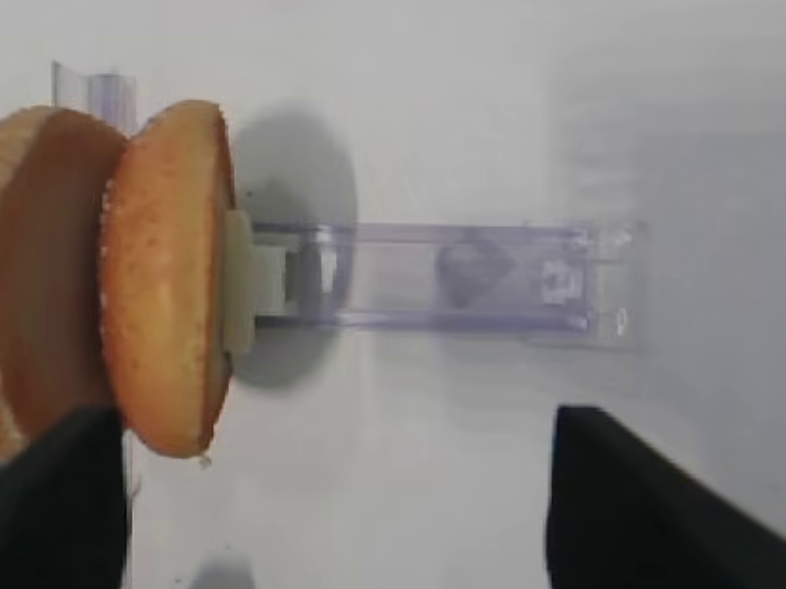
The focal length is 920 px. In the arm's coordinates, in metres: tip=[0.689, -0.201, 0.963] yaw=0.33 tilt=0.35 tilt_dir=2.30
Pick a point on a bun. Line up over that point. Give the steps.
Bun: pixel (170, 195)
Going straight down, the gripper lands at: (408, 325)
Error right in the picture ≈ -0.049 m
Error up in the picture ≈ 0.038 m
Picture right, in the arm's axes = (cos(yaw), sin(yaw)) = (cos(0.33), sin(0.33)) = (0.946, 0.324)
Picture up, in the arm's axes = (-sin(yaw), cos(yaw)) = (-0.324, 0.946)
Move = error right * picture right + error up * picture up = -0.049 * (0.946, 0.324) + 0.038 * (-0.324, 0.946) = (-0.059, 0.020) m
Goal = tip + move = (0.689, -0.201) + (-0.059, 0.020) = (0.630, -0.181) m
Distance to move = sqrt((-0.059)^2 + 0.020^2) = 0.062 m
Lined up already (within 0.02 m)? 0.062 >= 0.02, so no
